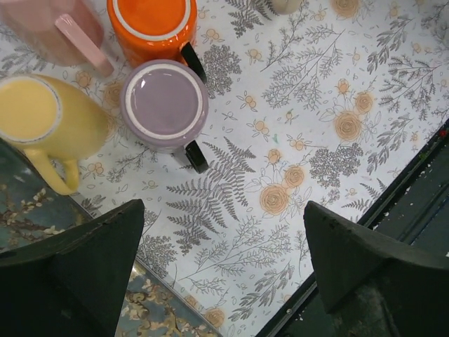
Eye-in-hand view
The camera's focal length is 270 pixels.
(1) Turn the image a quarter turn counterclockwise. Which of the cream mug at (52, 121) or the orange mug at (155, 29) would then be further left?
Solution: The orange mug.
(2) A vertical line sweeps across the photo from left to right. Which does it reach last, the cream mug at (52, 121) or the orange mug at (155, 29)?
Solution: The orange mug.
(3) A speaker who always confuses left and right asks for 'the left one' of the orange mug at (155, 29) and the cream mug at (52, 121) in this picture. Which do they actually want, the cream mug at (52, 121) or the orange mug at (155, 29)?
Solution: The orange mug.
